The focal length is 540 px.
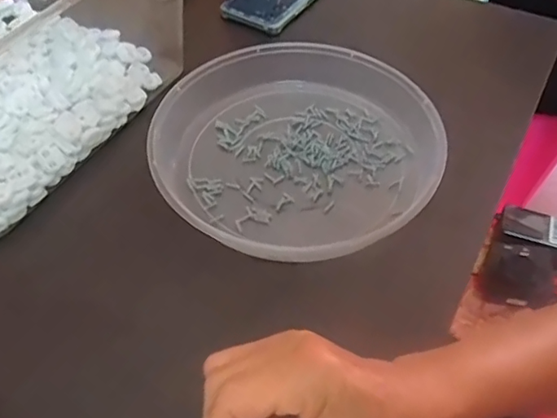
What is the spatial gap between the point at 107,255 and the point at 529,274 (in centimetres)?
54.2

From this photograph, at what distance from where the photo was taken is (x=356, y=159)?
459 millimetres

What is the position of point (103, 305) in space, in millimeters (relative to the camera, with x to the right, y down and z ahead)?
(-125, 69, 387)

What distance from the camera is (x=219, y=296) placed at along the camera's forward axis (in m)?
0.409

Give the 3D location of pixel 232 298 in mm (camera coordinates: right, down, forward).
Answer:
(-35, 69, 412)

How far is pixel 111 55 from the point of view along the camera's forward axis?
55.2 centimetres

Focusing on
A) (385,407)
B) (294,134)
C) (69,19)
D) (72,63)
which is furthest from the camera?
(69,19)

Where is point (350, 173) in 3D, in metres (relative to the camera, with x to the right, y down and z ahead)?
(0.061, -0.030, 0.450)

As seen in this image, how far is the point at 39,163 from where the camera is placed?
434 millimetres

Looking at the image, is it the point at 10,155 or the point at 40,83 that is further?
the point at 40,83

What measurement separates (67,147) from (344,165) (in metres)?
0.233

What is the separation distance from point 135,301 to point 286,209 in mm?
134

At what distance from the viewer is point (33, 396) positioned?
35.0 centimetres

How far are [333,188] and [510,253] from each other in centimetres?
38.4

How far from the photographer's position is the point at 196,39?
2.354ft

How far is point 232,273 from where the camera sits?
0.414 metres

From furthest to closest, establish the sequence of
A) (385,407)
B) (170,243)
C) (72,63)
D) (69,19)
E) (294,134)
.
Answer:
1. (69,19)
2. (72,63)
3. (294,134)
4. (170,243)
5. (385,407)

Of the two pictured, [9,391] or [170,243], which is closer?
[9,391]

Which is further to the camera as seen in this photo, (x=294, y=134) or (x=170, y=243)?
(x=294, y=134)

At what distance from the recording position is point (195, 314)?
40.1cm

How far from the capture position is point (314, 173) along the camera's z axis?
0.453 meters

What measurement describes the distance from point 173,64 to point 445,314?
0.359 m

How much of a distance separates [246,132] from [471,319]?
0.426 meters
